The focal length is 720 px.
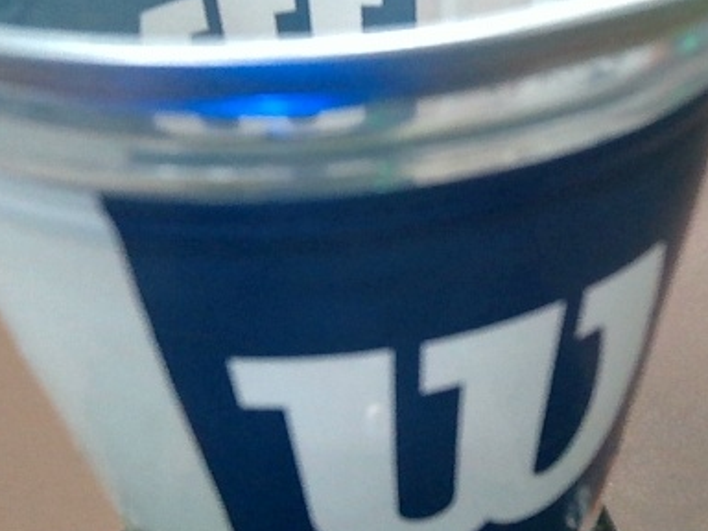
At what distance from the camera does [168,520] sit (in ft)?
0.30

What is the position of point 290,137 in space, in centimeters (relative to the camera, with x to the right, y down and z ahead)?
(-0.5, -1.1, 6.3)

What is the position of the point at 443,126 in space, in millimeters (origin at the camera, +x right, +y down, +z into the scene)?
(8, -13, 66)

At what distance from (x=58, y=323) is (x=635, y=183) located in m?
0.06

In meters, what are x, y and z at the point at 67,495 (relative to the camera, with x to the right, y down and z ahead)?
(-0.099, 0.080, 0.259)

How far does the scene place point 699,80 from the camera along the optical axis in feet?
0.26

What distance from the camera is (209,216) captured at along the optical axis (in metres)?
0.07

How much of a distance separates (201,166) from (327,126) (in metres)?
0.01

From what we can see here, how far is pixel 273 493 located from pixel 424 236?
35mm

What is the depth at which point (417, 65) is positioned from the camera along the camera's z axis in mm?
63

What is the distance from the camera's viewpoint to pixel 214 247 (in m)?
0.07

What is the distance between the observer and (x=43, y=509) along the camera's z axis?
0.837 ft

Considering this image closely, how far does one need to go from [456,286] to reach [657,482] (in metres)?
0.20

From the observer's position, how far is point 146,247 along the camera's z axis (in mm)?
67

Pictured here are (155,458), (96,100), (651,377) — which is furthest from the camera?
(651,377)

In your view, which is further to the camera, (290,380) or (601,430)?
(601,430)

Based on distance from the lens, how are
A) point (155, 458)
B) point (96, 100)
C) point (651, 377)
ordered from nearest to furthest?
point (96, 100) < point (155, 458) < point (651, 377)

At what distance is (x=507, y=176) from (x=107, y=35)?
89 millimetres

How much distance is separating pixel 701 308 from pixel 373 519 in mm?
257

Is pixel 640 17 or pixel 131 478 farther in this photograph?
pixel 131 478

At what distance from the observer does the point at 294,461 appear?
0.08m

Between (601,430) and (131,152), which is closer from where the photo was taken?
(131,152)

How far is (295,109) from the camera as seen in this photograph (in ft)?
0.21
